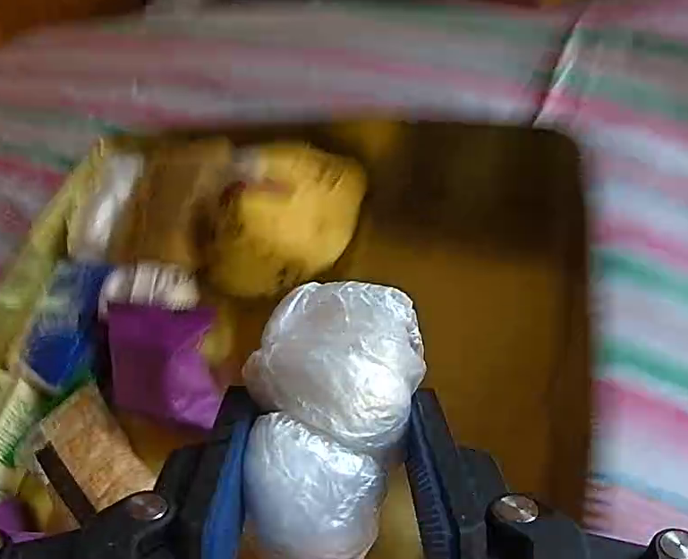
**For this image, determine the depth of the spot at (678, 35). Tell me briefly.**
About 29.6 centimetres from the camera.

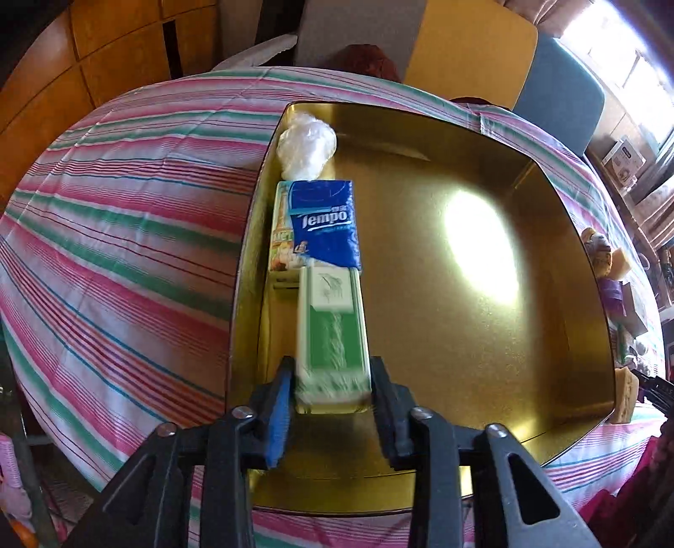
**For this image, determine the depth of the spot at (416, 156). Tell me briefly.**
About 23.1 centimetres from the camera.

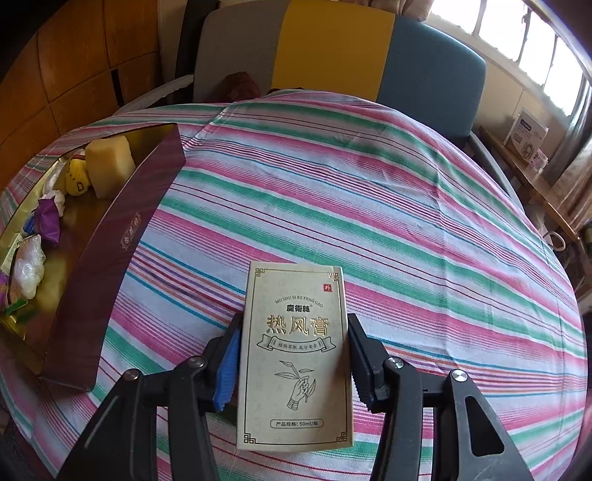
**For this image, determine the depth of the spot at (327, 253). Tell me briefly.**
About 19.3 centimetres from the camera.

